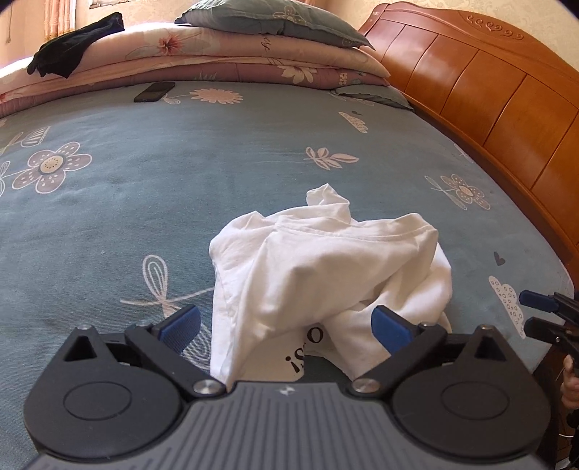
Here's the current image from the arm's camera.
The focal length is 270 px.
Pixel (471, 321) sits 31.3cm from the camera.
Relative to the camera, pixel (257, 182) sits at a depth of 41.3cm.
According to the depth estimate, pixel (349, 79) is 95.5cm from the camera.
